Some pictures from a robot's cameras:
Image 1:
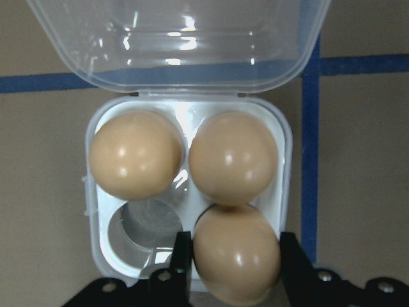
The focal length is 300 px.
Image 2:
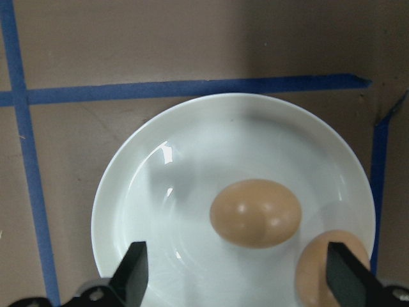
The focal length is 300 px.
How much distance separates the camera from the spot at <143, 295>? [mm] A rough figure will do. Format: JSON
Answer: {"estimate_mm": 135}
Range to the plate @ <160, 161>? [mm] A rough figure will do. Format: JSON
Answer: {"estimate_mm": 198}
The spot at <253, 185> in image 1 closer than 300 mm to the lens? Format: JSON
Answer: {"estimate": true}
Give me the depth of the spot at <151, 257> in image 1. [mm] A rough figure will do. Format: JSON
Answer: {"estimate_mm": 175}
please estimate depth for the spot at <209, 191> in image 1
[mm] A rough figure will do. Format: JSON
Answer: {"estimate_mm": 130}
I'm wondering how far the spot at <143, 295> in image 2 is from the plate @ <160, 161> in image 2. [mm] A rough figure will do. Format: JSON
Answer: {"estimate_mm": 87}
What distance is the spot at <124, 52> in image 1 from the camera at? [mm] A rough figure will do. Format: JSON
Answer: {"estimate_mm": 168}
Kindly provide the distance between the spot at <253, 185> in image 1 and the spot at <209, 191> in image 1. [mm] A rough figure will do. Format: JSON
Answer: {"estimate_mm": 20}
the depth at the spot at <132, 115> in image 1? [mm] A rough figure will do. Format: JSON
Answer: {"estimate_mm": 134}
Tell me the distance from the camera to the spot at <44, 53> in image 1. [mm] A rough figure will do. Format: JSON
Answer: {"estimate_mm": 174}
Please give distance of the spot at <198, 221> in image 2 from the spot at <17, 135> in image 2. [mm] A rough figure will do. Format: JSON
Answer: {"estimate_mm": 137}
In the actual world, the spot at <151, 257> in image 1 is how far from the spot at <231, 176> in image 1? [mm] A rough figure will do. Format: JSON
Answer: {"estimate_mm": 85}
